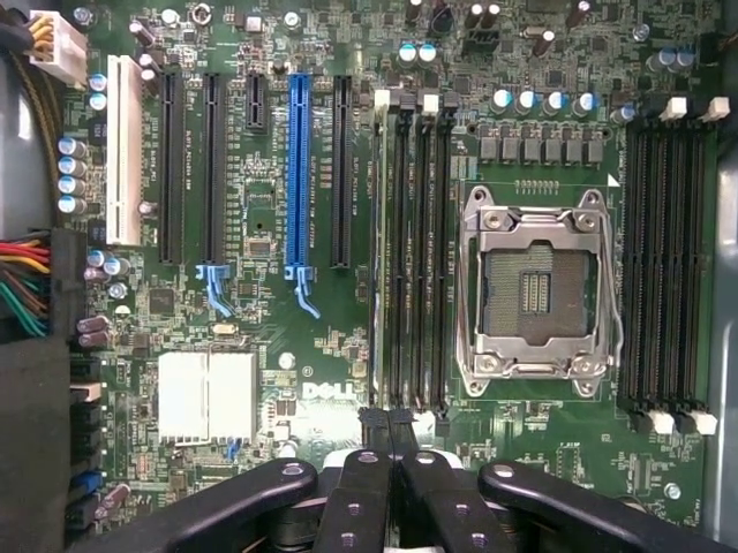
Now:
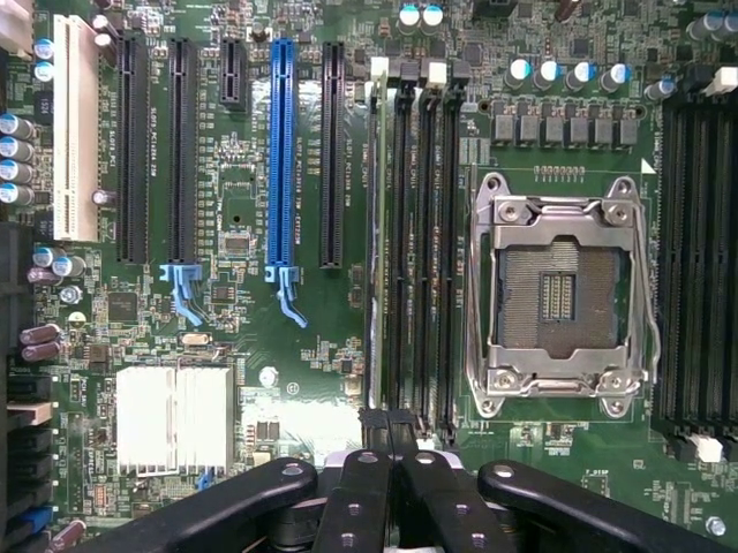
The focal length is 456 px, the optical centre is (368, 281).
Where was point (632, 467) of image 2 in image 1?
[600, 440]
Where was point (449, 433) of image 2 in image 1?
[441, 409]
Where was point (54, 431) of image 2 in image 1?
[103, 407]
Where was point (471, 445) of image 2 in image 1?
[460, 421]
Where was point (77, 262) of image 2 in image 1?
[123, 262]
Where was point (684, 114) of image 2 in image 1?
[644, 136]
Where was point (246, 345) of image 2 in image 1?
[267, 334]
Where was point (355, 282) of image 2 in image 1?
[361, 280]
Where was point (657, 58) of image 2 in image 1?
[621, 87]
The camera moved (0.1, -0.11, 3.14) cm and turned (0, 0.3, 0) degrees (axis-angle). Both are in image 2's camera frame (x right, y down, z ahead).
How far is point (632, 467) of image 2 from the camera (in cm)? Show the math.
In image 1: (600, 440)
Lens distortion: small
Corrected for the turn = (600, 440) rotated by (0, -0.3, 0) degrees = (597, 440)
Parallax in x = 597 − 632 = -35 px
Pixels from centre = 597 − 368 = 229 px
Depth = (focal length × move right − pixels from centre × move ahead) ÷ parallax = (456 × 0.1 − 229 × 3.14) ÷ (-35) = (45.6 − 719.06) ÷ (-35) = -673.46 ÷ (-35) = 19.2 cm
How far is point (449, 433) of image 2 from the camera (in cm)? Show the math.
In image 1: (441, 409)
Lens distortion: small
Corrected for the turn = (441, 409) rotated by (0, -0.3, 0) degrees = (439, 409)
Parallax in y = 409 − 433 = -24 px
Pixels from centre = 409 − 281 = 128 px
Depth = (focal length × move down − pixels from centre × move ahead) ÷ parallax = (456 × (-0.11) − 128 × 3.14) ÷ (-24) = (-50.16 − 401.92) ÷ (-24) = -452.08 ÷ (-24) = 18.8 cm
